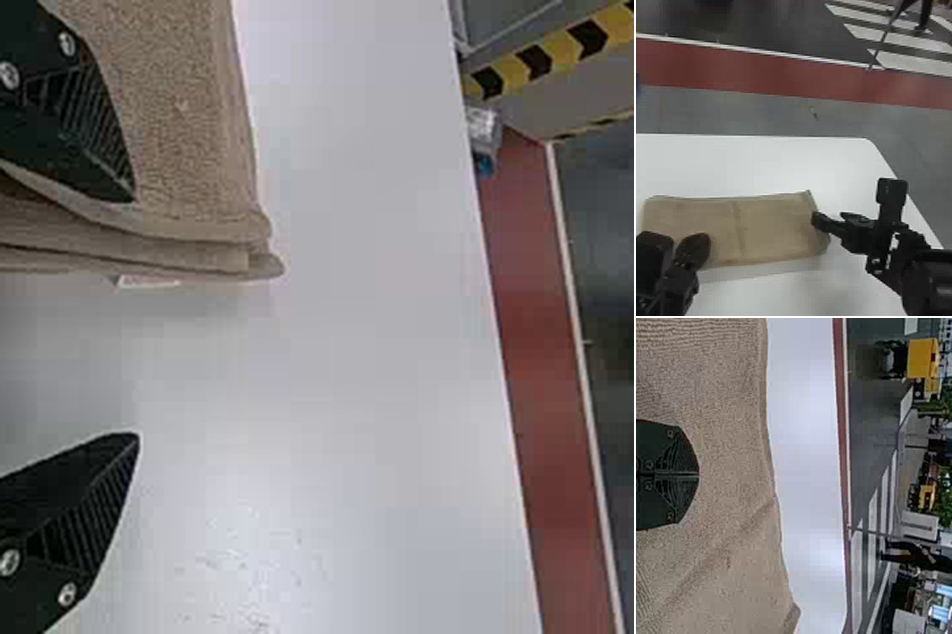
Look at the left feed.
Comparing how far the layered beige towel strip at 178,120 and the white table at 375,397 are from the camera, the farther is the white table.
Given the spot at 487,46 and the spot at 212,258, the farther one from the lens is the spot at 487,46.
The straight-line distance between the layered beige towel strip at 178,120 and the white table at 375,397 is 17.8cm.
The spot at 598,212 and the spot at 487,46 sit about 172.7cm from each other.
